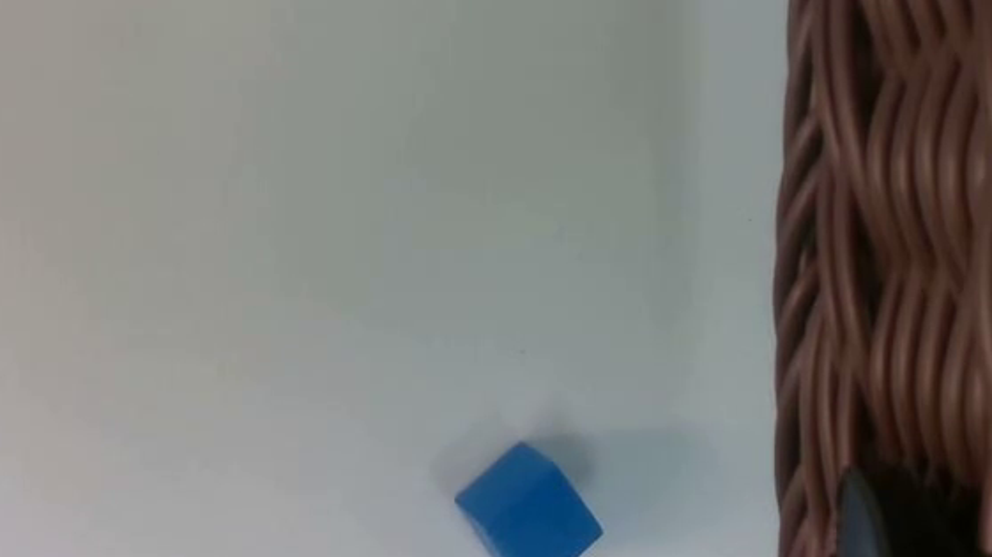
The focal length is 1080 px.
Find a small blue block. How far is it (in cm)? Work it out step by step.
Pixel: (527, 513)
Edges: (489, 551), (568, 483)
Size in pixels = √((568 - 489)² + (551 - 483)²) = 104 px
Actual size ≈ 3.1 cm
Depth = focal length · actual size / size in pixels = 1080 · 3.1 / 104 = 32.2 cm
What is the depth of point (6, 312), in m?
0.292
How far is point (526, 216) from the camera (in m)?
0.347
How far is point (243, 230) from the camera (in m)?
0.314
